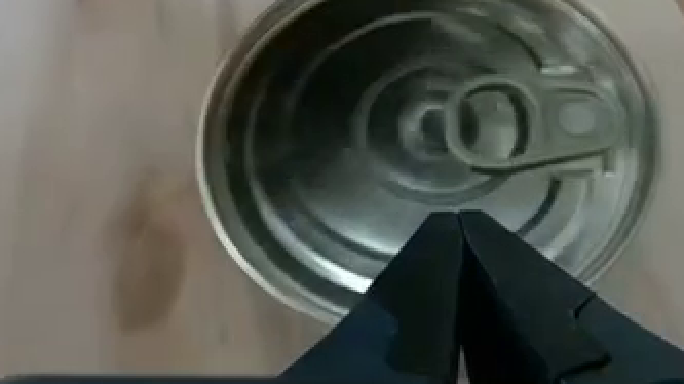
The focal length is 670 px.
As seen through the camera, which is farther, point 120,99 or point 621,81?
point 120,99

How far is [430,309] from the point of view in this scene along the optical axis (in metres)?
0.072

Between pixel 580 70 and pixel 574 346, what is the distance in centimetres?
7.6

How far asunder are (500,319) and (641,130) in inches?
2.46

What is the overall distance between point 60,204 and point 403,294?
13.0 centimetres

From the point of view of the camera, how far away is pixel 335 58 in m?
0.130

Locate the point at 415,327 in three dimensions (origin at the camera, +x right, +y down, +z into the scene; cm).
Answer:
(0.8, 1.3, 6.7)

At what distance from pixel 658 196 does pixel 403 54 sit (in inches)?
2.90

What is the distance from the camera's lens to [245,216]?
0.126 m

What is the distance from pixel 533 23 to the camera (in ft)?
0.415

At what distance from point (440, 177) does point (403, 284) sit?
0.165ft

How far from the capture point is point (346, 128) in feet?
0.427

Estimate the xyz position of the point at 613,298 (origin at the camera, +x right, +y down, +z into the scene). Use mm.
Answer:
(60, 24, 145)

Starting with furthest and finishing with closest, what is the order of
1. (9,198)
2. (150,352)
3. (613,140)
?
(9,198) > (150,352) > (613,140)

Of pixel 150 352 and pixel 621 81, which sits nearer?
pixel 621 81

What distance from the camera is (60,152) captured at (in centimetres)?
18.6

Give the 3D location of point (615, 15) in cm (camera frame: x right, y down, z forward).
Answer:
(7.8, -5.0, 18.0)

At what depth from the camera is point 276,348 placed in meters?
0.152

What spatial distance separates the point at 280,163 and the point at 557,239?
5.4cm

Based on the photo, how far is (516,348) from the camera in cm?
7.1

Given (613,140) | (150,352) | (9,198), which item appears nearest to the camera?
(613,140)

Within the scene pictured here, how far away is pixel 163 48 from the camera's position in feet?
0.651

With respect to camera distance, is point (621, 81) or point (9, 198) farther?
point (9, 198)
